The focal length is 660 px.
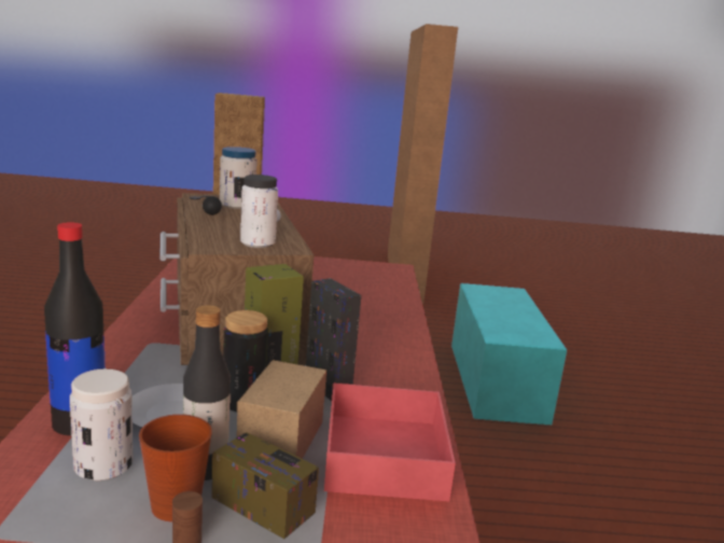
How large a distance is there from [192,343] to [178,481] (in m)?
0.401

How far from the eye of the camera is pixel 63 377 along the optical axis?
2.980 feet

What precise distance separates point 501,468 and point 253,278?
1265mm

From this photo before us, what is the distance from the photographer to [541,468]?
203.2cm

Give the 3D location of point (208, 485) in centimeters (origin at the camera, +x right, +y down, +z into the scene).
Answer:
(-20.1, 28.0, 86.0)

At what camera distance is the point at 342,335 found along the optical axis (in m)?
1.059

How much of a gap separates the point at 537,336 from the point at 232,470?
5.430ft

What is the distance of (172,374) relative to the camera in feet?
3.731

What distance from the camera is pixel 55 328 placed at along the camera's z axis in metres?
0.887

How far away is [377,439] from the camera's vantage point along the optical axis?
0.997m

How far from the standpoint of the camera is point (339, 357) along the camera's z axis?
3.512ft

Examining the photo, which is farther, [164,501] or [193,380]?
[193,380]

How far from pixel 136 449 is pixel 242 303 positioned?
0.314m

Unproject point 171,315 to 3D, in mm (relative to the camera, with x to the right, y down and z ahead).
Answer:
(-401, 92, 1384)

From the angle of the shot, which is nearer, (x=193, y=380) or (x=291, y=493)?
(x=291, y=493)

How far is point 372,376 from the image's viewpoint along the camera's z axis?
1199mm

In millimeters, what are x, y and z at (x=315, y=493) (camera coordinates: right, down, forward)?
(-58, 276, 814)

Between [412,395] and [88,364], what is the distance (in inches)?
18.93

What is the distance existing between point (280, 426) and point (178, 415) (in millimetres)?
140

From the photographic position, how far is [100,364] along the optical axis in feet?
3.069
